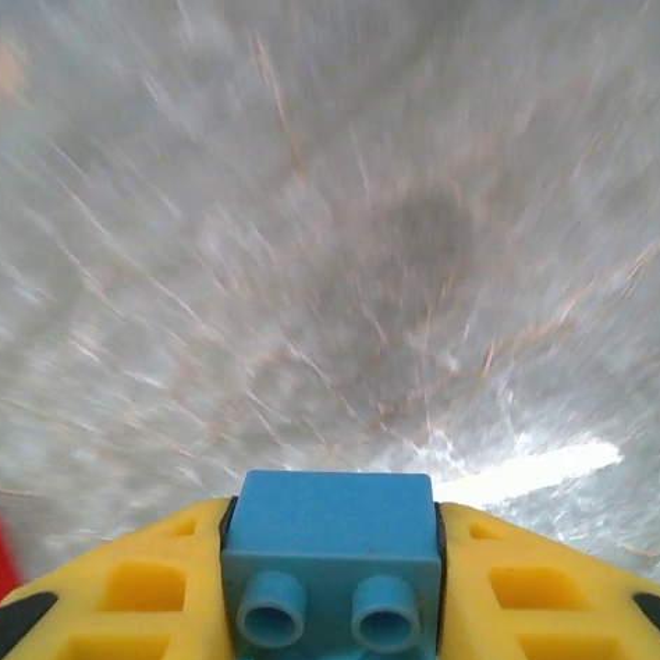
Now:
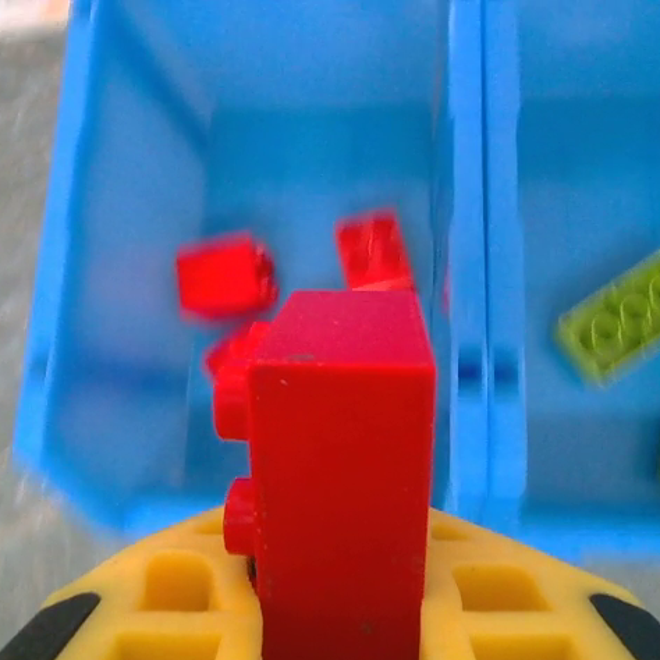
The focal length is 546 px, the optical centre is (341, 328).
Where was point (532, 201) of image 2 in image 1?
out of view
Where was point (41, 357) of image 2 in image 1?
out of view
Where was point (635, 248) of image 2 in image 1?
out of view
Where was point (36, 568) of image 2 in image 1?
out of view
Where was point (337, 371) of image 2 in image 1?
moved
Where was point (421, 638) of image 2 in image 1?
on the gripper
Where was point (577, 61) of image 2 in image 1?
out of view
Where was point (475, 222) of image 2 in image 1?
out of view
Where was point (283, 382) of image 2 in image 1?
moved
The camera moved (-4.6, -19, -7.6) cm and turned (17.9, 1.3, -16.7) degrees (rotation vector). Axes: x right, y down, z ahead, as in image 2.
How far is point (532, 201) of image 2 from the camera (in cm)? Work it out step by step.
Match in image 1: out of view, so can't triangulate
Depth by eye ≈ 28.0 cm
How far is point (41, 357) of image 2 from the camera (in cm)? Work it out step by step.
Match in image 1: out of view, so can't triangulate
Depth by eye ≈ 18.0 cm
